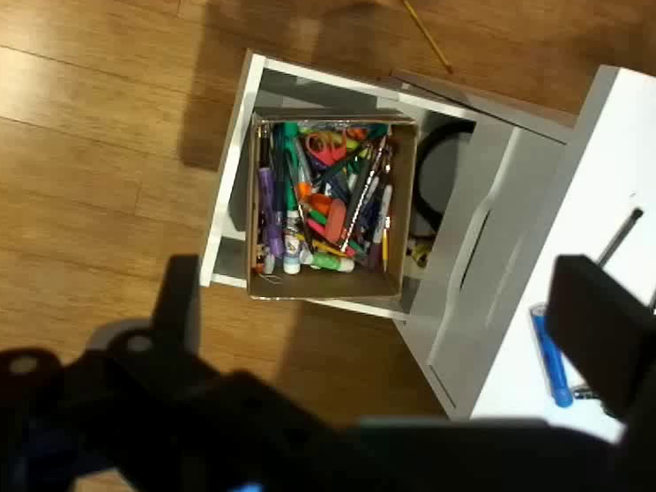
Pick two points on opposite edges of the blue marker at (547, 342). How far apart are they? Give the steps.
Real size ≈ 11.5 cm
Edges: (537, 303), (565, 406)
Size in the image = √((565 − 537)² + (406 − 303)²) = 107 px
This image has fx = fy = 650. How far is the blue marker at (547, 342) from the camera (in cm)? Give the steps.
Depth = focal length × real size ÷ size in the image = 650 × 11.5 ÷ 107 = 69.9 cm
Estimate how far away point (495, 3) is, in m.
1.291
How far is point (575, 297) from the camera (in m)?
0.146
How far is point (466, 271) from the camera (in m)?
0.829
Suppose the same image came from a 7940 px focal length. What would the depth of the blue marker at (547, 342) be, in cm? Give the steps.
Depth = focal length × real size ÷ size in the image = 7940 × 11.5 ÷ 107 = 853.4 cm
